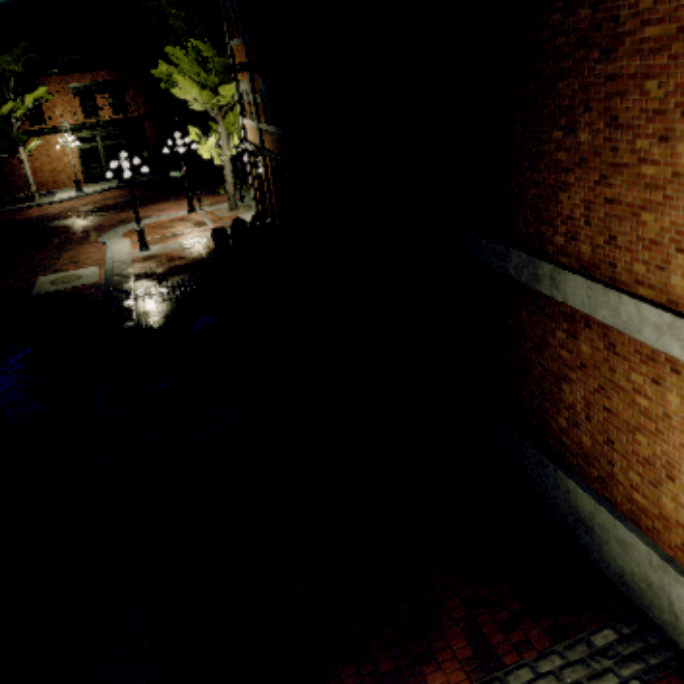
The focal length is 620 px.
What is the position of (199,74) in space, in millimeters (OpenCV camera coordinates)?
(-5728, -10815, 23341)

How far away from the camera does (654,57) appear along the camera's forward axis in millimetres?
4807

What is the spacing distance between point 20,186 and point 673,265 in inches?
1629

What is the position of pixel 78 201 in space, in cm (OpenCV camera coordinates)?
(-1535, -837, 3502)

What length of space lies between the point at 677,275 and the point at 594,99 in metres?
1.81

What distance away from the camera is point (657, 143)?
506cm

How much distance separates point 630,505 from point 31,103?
38.2m

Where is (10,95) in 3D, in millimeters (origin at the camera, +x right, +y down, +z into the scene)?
(-18448, -13833, 32597)

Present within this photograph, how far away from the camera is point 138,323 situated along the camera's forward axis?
16339 millimetres

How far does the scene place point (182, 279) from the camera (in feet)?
63.0

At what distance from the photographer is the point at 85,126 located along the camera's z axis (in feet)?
124

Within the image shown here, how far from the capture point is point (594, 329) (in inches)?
261

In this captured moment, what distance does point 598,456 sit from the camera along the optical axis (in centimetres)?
725

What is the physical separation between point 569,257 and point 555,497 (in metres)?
3.23

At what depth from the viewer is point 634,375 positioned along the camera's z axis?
6253 mm

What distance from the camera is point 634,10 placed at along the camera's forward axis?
15.8 ft
